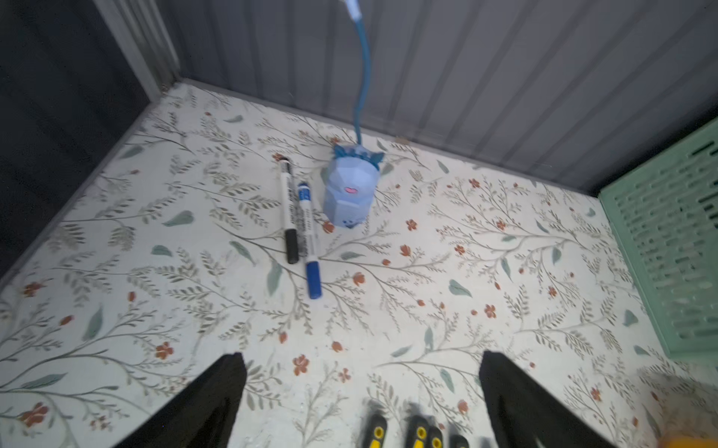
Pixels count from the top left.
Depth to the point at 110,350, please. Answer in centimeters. about 22.4 cm
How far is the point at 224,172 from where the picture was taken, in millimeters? about 327 mm
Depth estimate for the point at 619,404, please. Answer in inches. about 11.2 in
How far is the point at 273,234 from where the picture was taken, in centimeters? about 30.1 cm
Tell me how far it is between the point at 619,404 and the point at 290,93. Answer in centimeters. about 58.3 cm
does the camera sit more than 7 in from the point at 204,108 yes
